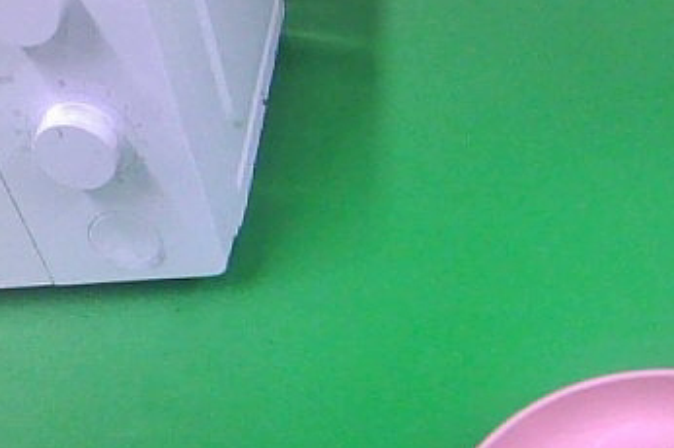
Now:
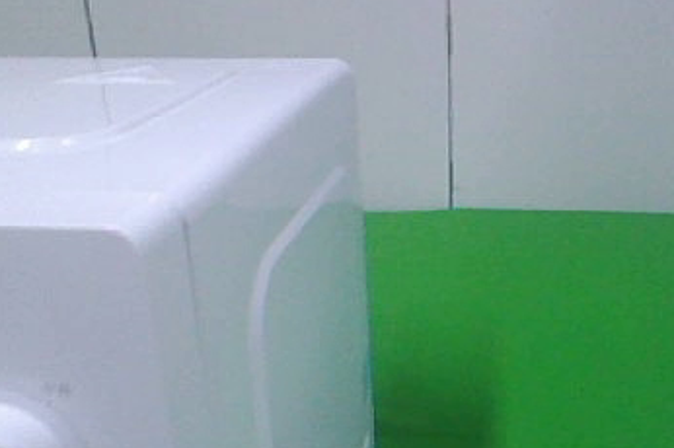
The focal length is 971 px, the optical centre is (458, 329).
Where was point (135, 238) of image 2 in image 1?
out of view
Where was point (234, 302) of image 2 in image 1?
out of view
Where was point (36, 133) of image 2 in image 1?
out of view
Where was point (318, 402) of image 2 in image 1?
out of view
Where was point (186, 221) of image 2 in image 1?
out of view
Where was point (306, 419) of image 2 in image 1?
out of view
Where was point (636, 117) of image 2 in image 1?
out of view
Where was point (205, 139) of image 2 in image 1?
out of view
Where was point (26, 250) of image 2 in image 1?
out of view
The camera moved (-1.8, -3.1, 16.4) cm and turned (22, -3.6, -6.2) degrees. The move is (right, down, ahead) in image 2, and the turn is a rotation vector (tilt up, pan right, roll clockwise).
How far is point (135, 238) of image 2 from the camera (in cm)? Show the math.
In image 1: out of view, so can't triangulate
Depth ≈ 24.3 cm
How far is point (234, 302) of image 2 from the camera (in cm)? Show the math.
In image 1: out of view, so can't triangulate
Depth ≈ 30.8 cm
